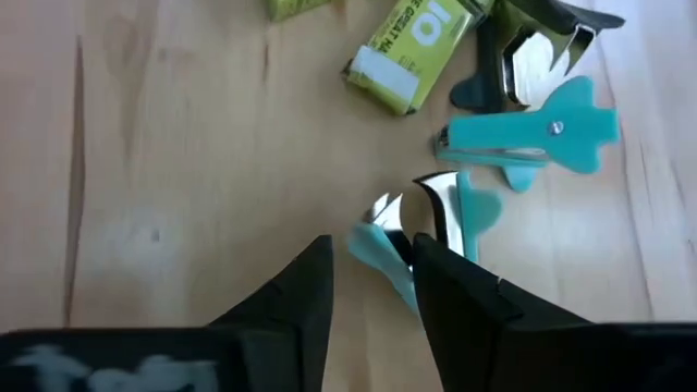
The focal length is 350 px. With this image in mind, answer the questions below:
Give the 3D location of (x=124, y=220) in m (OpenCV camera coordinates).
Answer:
(-0.065, 0.007, 0.103)

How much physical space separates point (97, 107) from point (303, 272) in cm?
8.3

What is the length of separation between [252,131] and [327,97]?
0.100 ft

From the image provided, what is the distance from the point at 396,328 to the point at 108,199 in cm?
10.1

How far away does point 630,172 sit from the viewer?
0.176 metres

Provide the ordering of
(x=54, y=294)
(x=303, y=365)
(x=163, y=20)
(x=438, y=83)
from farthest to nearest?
(x=438, y=83) → (x=163, y=20) → (x=54, y=294) → (x=303, y=365)

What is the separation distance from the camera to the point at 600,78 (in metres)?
0.180

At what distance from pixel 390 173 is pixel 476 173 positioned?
0.039 meters

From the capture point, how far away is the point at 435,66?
0.131m

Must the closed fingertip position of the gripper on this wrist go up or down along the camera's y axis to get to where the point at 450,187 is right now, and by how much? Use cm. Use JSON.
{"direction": "up", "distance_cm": 2.1}

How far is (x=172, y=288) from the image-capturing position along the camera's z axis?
10.4 cm

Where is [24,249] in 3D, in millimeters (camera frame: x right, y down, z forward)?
(-87, 14, 94)

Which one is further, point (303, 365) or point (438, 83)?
point (438, 83)

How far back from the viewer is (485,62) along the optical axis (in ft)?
0.495

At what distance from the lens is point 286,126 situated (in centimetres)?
12.3

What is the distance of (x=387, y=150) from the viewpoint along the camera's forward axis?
134 mm

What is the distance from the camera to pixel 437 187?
0.118 meters

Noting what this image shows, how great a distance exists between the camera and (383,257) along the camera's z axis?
0.370 feet

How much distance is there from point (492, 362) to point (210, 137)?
0.100 meters

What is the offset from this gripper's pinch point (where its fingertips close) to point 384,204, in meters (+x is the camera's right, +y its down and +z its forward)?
(0.001, -0.016, 0.001)

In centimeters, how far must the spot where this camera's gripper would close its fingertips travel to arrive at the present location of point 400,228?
1.0

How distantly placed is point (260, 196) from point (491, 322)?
0.261 feet

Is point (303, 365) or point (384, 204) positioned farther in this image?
point (384, 204)

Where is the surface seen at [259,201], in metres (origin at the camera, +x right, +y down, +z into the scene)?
(-0.029, 0.002, 0.116)

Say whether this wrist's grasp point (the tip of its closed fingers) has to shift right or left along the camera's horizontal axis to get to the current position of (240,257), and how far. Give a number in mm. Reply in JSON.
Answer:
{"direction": "left", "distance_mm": 45}

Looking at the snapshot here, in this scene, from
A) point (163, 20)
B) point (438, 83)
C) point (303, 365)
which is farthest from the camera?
point (438, 83)
